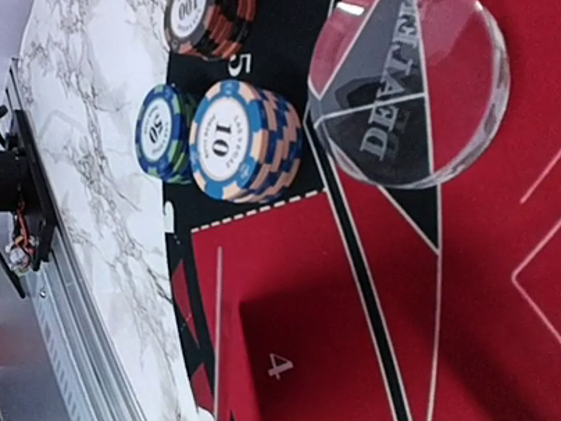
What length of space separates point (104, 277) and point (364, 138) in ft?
0.692

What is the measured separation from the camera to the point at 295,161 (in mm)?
156

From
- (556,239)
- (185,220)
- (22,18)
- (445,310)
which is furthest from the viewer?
(22,18)

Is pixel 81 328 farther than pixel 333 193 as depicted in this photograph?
Yes

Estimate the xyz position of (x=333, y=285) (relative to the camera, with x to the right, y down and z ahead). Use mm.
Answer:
(17, 23, 147)

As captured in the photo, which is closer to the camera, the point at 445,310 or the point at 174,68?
the point at 445,310

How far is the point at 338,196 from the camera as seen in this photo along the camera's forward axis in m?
0.147

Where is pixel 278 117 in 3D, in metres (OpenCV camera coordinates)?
(0.000, -0.029, 0.150)

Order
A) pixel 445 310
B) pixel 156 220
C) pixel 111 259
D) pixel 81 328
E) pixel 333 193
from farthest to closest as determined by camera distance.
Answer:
pixel 81 328, pixel 111 259, pixel 156 220, pixel 333 193, pixel 445 310

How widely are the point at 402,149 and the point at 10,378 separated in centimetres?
60.7

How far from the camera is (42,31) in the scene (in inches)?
16.85

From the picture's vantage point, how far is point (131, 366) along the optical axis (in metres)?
0.254

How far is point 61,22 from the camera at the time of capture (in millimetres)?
375

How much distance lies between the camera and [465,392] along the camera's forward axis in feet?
0.368

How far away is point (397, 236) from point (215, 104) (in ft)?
0.245

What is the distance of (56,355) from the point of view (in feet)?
1.192

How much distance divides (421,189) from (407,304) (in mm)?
31

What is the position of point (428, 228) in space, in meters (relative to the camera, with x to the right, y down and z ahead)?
(0.039, 0.005, 0.123)

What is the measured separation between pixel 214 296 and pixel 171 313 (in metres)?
0.041

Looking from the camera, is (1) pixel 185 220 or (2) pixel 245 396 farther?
(1) pixel 185 220

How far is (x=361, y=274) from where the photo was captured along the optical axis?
0.139m

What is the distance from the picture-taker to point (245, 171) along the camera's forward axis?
148 millimetres

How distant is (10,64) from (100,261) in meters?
0.426
